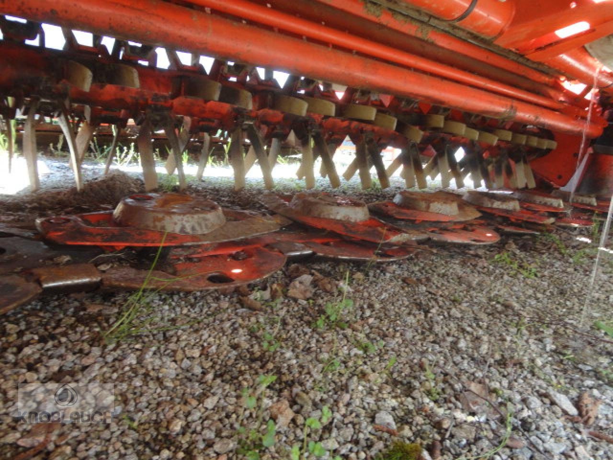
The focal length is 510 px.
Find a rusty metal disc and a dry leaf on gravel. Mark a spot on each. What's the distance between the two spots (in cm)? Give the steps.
Rusty metal disc: pixel (144, 236), depth ≈ 82.8 cm
Dry leaf on gravel: pixel (588, 408), depth ≈ 69.7 cm
Offset across the image ≈ 68.7 cm
Depth offset = 82.8 − 69.7 = 13.1 cm
Total distance = √(offset across the image² + depth offset²) = √(68.7² + 13.1²) = 69.9 cm
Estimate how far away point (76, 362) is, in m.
0.64
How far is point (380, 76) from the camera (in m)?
1.16
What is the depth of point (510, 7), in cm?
107.4
